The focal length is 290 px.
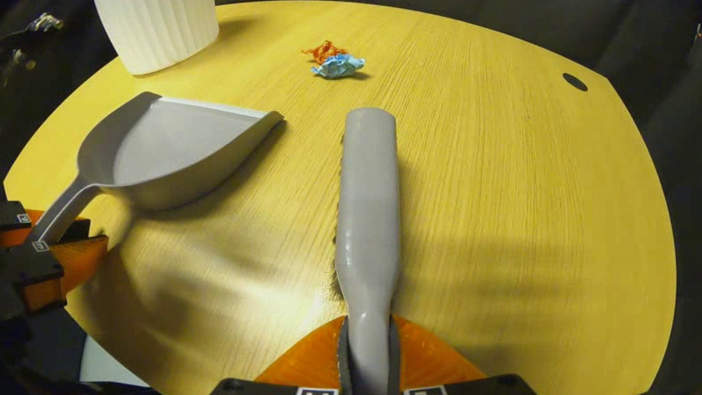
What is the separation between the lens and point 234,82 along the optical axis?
308 mm

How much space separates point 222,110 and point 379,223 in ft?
0.791

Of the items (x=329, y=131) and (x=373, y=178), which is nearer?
(x=373, y=178)

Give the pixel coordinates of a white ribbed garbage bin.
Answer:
[160,9]

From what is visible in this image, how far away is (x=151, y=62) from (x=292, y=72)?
0.271 m

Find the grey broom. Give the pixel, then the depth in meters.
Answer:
[369, 193], 0.140 meters

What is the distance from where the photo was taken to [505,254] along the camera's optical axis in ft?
0.605

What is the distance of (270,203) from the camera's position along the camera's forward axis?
210 millimetres

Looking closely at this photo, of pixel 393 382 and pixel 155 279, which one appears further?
pixel 155 279

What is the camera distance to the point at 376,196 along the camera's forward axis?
0.458 feet

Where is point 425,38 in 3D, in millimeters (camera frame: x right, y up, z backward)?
(117, 297, -384)

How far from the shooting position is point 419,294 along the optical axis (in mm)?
171

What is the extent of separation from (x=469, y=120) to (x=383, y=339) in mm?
252

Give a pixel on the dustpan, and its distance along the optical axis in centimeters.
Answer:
(173, 149), 24.4 centimeters

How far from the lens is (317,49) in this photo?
1.056 feet

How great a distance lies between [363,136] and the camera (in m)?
0.158

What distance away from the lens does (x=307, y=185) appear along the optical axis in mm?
219

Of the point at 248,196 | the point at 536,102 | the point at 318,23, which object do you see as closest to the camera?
the point at 248,196

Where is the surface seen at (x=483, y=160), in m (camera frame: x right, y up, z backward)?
(0.120, 0.039, -0.235)

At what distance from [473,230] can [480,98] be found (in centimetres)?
19.7
